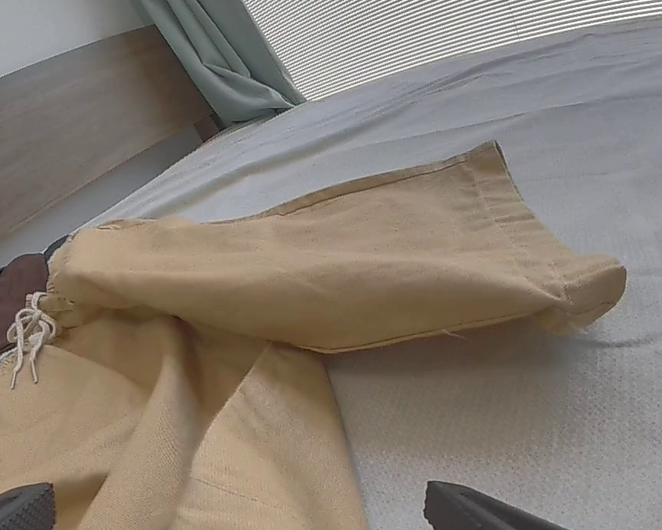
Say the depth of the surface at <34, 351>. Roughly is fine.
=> 11 inches.
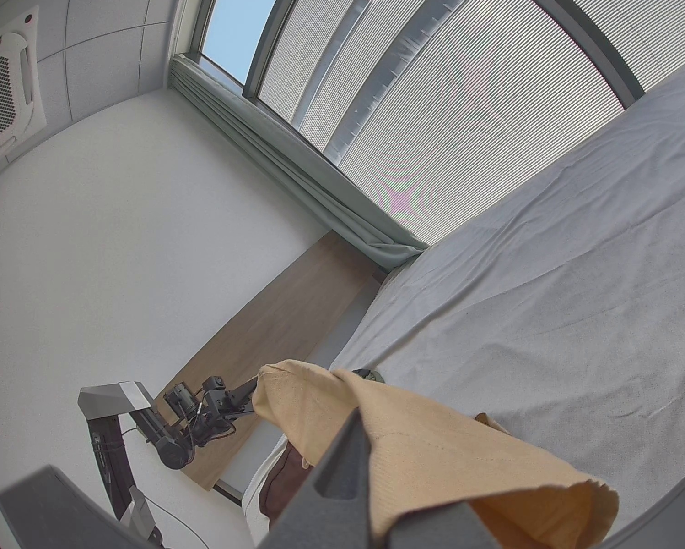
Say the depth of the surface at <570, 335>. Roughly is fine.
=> 9 inches.
